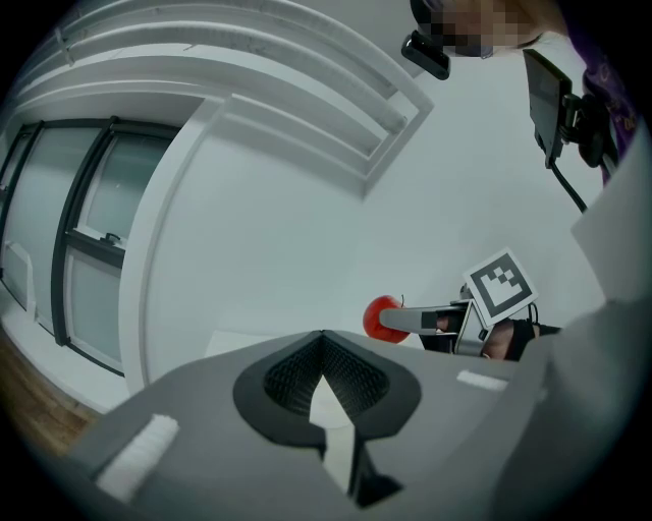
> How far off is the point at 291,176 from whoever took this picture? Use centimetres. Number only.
69.8
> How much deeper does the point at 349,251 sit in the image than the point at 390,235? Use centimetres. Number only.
17.8
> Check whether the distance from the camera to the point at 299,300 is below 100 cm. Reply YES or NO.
YES
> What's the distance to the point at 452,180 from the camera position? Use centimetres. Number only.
45.6
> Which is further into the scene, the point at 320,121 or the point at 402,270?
point at 320,121
